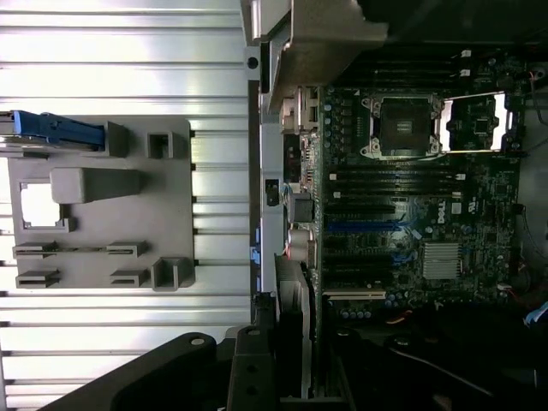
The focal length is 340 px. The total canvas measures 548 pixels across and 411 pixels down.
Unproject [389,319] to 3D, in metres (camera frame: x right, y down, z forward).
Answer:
(0.135, 0.129, 0.392)

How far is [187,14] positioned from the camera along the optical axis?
389 millimetres

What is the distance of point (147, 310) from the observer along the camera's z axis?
1.412 ft

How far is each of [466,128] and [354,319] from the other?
10.34 inches

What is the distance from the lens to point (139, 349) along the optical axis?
0.435 meters

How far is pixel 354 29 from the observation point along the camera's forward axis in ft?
0.282

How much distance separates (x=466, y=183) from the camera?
15.68 inches

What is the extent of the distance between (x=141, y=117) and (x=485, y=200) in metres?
0.424

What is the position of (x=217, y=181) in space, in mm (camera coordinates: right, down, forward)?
(-67, -34, 413)

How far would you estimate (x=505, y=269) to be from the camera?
0.412 meters

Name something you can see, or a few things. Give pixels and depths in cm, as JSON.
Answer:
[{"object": "grey holder tray", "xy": [170, 198], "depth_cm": 40.9}, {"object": "gpu", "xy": [294, 330], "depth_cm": 12.1}]

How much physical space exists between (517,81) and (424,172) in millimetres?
149

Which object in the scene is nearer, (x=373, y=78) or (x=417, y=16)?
(x=417, y=16)

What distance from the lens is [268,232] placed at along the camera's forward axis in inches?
9.83

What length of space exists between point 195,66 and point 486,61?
0.337 metres

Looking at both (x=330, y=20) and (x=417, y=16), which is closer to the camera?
(x=330, y=20)

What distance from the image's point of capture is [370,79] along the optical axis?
0.381 metres

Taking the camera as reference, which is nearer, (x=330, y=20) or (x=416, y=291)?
(x=330, y=20)
